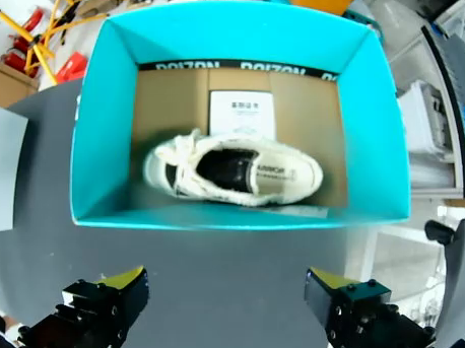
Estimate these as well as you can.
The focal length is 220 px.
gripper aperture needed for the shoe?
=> Best guess: 8.4 cm.
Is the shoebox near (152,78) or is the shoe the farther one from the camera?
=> My answer is the shoebox.
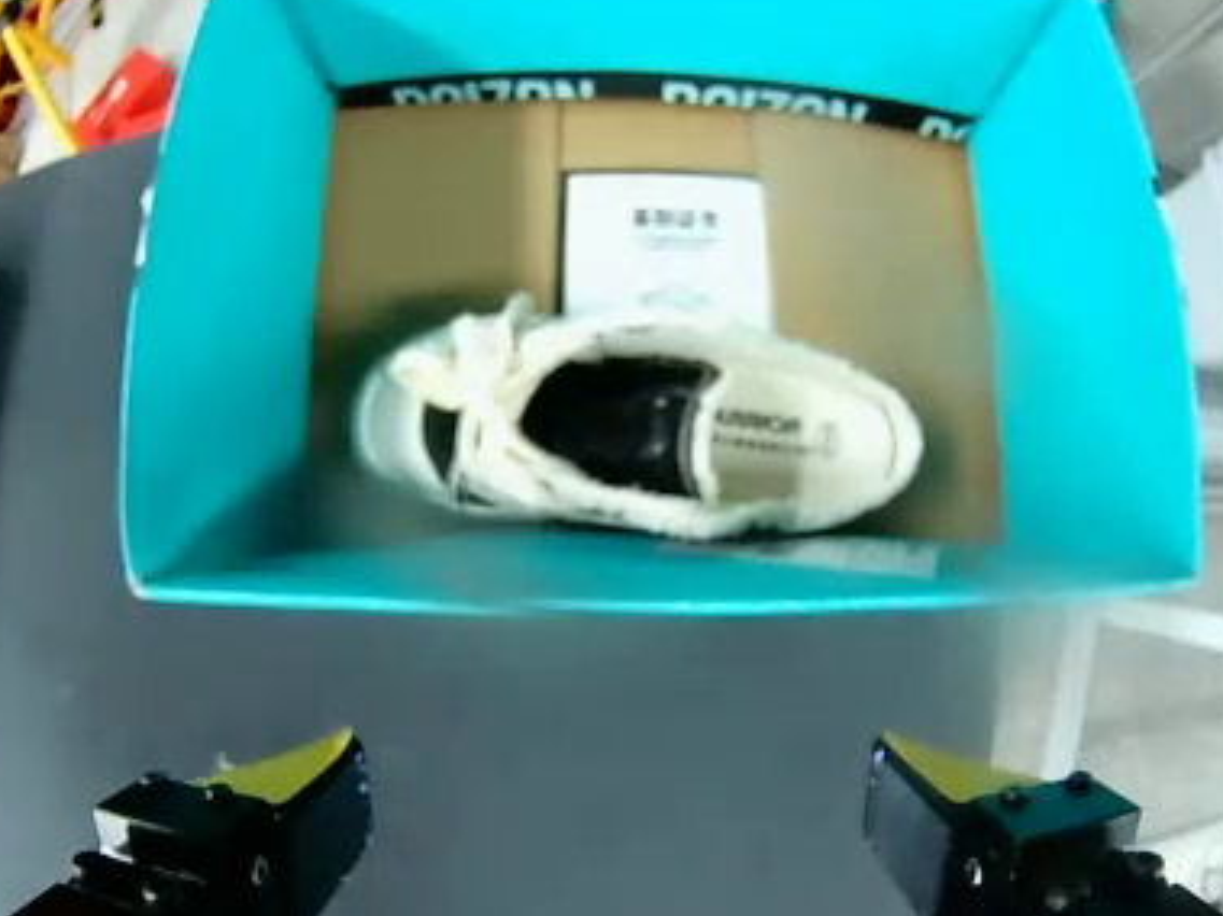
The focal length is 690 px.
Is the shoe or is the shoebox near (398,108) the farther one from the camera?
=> My answer is the shoebox.
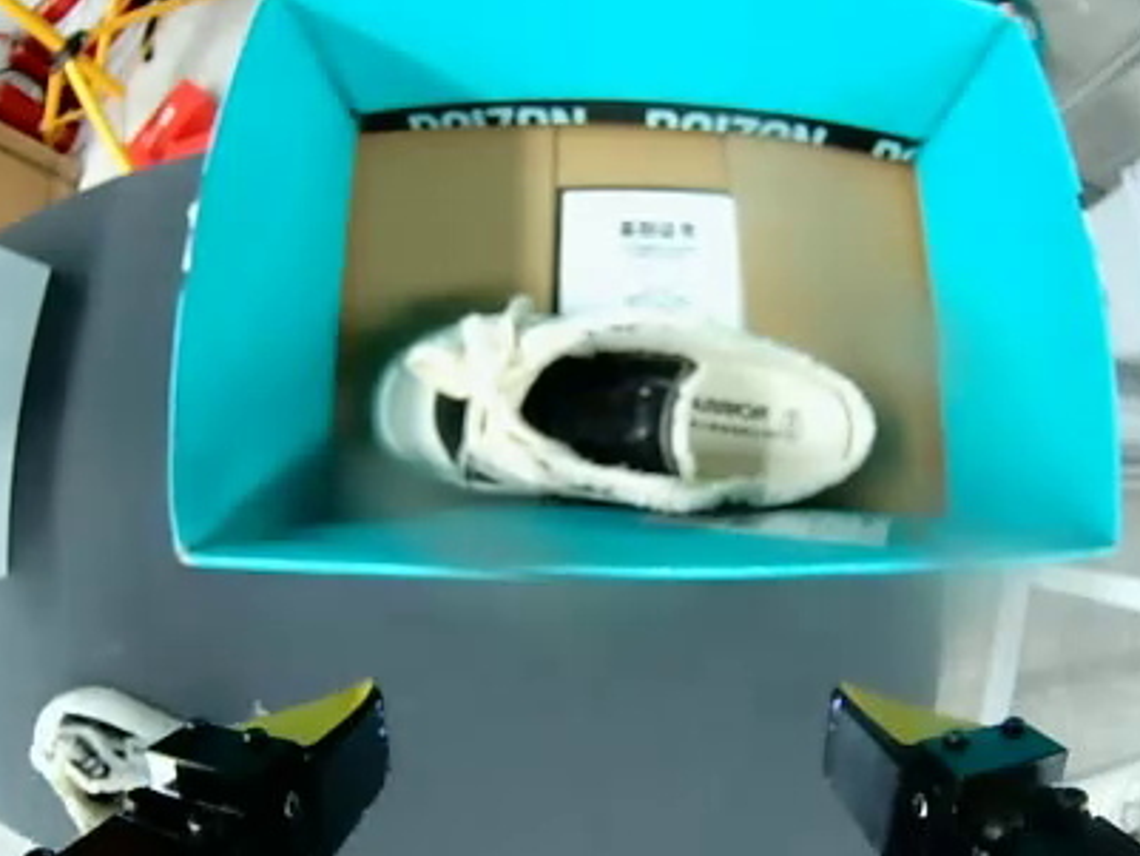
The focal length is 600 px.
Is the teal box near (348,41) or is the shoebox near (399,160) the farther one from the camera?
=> My answer is the shoebox.
